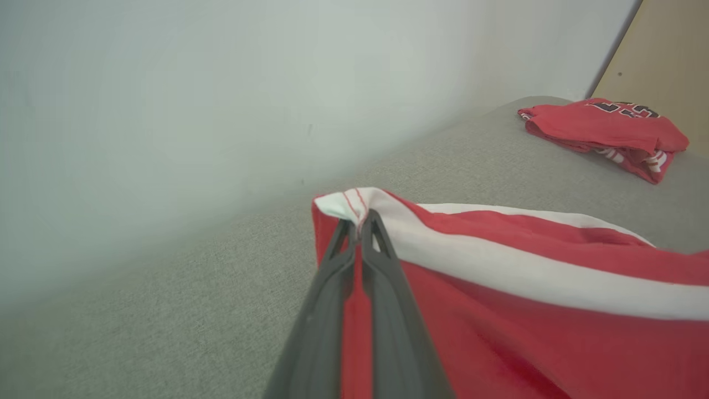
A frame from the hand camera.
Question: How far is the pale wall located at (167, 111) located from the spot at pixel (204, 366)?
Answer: 27.6 centimeters

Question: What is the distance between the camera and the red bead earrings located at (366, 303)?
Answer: Red bead earrings not visible

